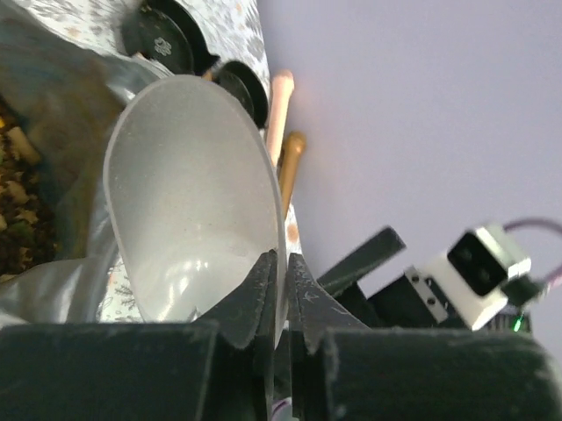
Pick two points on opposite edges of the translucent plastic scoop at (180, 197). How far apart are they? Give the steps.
True size ≈ 7.1 cm
Edges: (111, 219), (273, 169)
Size in pixels = sqrt((273 - 111)^2 + (219 - 169)^2) = 170 px
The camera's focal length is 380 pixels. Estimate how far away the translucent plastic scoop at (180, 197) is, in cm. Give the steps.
Depth = focal length * true size / size in pixels = 380 * 7.1 / 170 = 15.9 cm
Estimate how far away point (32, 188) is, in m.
0.287
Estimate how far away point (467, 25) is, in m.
0.647
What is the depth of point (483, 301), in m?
0.267
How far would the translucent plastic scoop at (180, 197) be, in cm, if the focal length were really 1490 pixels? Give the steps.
Depth = focal length * true size / size in pixels = 1490 * 7.1 / 170 = 62.2 cm
